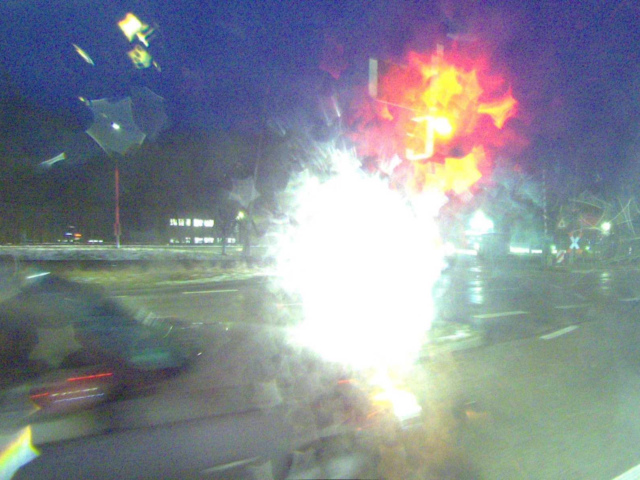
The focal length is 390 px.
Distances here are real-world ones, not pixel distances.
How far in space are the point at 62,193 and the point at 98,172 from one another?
4.51 meters

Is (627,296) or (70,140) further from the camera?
(70,140)

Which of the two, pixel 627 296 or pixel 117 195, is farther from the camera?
pixel 117 195

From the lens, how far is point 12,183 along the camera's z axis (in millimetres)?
38792

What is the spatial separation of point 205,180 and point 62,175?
52.9ft

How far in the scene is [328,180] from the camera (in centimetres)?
5397

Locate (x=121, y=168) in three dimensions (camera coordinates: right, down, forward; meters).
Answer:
(-22.40, -7.76, 45.64)

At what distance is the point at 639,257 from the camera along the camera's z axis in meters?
33.7

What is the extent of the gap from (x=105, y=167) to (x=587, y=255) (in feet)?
179

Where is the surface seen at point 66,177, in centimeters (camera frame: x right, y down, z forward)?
(-3058, -721, 4911)

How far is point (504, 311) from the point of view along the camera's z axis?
27.4 ft

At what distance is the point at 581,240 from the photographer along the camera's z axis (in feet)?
74.2

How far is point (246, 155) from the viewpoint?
28116mm

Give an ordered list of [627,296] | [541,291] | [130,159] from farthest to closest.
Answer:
[130,159] → [541,291] → [627,296]

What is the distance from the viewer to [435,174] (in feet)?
19.4

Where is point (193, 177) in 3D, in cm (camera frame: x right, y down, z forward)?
(-1750, -841, 5581)

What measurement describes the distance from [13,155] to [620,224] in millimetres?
48702

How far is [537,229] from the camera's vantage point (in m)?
23.9

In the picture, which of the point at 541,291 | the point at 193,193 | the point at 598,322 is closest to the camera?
the point at 598,322

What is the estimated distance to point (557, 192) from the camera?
2322 cm

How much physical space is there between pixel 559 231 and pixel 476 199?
21175 mm

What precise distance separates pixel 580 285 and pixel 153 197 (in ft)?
145
